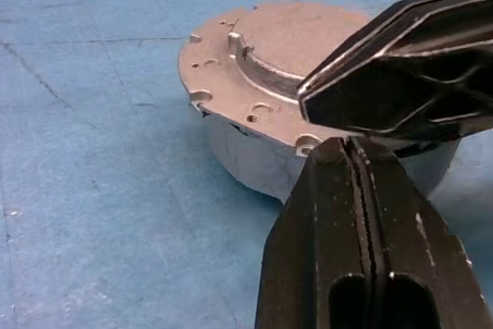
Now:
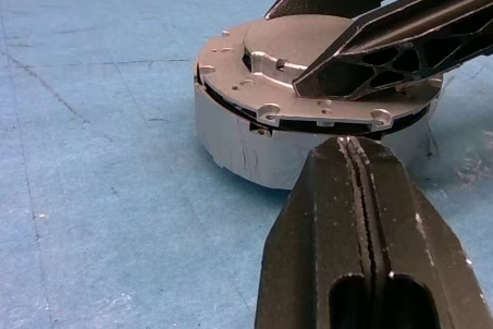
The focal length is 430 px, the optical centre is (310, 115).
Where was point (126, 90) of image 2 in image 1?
[113, 72]
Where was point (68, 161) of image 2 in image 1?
[46, 151]
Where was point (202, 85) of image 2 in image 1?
moved
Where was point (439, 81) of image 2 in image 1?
moved
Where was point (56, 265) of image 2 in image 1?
[26, 270]
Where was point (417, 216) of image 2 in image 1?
on the gripper
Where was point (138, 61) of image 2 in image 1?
[127, 39]
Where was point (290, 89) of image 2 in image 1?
moved
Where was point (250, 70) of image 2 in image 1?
moved
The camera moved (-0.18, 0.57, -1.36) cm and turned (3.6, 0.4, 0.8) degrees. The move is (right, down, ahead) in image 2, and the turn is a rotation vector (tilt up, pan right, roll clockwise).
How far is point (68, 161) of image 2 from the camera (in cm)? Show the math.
Same point in image 1: (46, 151)
Lens distortion: small
Corrected for the turn = (46, 151) rotated by (-3.6, -0.4, -0.8) degrees = (41, 182)
Parallax in x = 41 - 68 = -27 px
Pixels from centre = 41 - 310 = -269 px
Depth = (focal length × move right - pixels from centre × move ahead) / parallax = (430 × (-0.18) - (-269) × (-1.36)) / (-27) = (-77.4 - 365.84) / (-27) = -443.24 / (-27) = 16.4 cm
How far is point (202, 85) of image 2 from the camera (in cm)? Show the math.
Same point in image 1: it moved, so can't triangulate
Depth ≈ 14.8 cm
